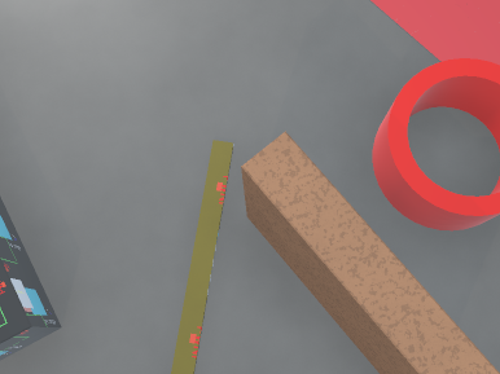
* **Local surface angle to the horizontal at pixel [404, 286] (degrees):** 0
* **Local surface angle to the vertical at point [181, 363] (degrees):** 90
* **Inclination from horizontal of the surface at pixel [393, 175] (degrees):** 89
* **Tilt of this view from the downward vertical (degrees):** 15
